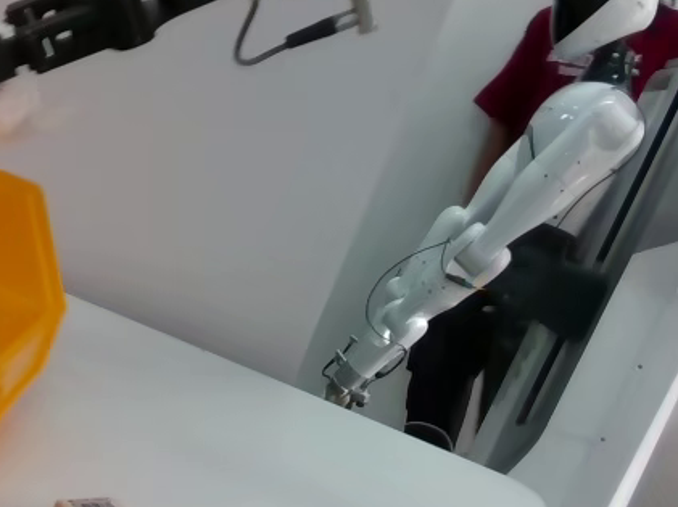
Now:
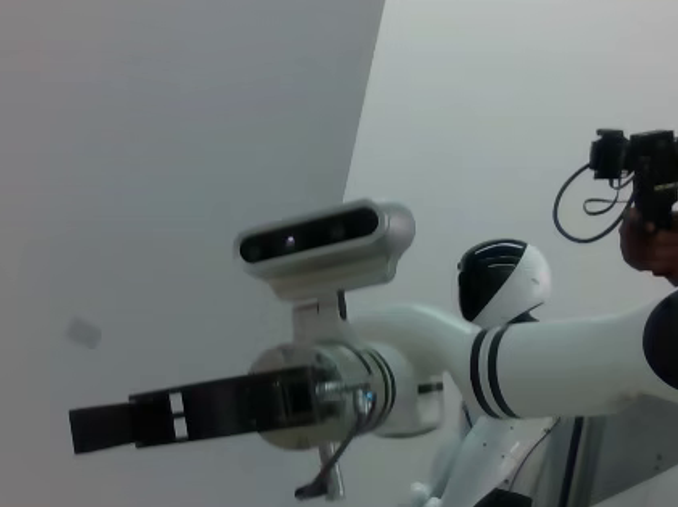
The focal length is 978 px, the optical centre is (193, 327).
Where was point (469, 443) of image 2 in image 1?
[529, 172]
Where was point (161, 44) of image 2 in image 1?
out of view
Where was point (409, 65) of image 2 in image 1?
out of view
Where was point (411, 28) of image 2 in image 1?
out of view
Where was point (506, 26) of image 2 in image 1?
out of view
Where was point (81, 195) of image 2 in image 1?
out of view
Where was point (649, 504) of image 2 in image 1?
out of view
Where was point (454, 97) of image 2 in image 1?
out of view
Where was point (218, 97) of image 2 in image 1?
out of view
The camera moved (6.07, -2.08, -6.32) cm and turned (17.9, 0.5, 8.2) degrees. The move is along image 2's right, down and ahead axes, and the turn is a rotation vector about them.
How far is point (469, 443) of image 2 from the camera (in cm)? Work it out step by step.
Match in image 1: (529, 172)
Lens distortion: small
Corrected for the turn = (529, 172) rotated by (-17.9, -0.5, -8.2) degrees = (513, 433)
Shift in x = 513 - 469 = 44 px
Pixels from centre = 513 - 193 = 320 px
Depth = (focal length · move right - pixels from centre · move ahead) / shift = (978 · 6.07 - 320 · (-6.32)) / 44 = (5936.46 - (-2022.4)) / 44 = 7958.86 / 44 = 180.9 cm
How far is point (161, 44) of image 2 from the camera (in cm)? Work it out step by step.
Match in image 1: out of view, so can't triangulate
Depth by eye ≈ 87.5 cm
